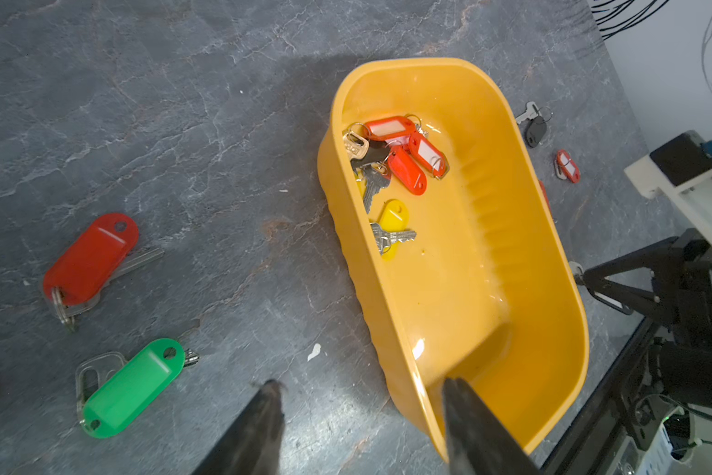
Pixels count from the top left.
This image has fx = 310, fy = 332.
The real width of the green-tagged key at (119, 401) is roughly 2.2cm.
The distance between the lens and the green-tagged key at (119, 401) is 15.3cm.
